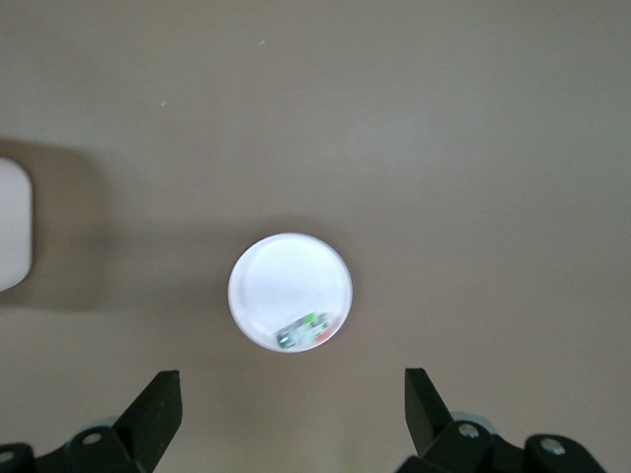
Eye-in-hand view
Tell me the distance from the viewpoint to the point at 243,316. Roughly 589 millimeters.
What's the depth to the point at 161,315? Around 604 millimeters.
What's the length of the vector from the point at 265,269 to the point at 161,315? About 186 millimeters apart.
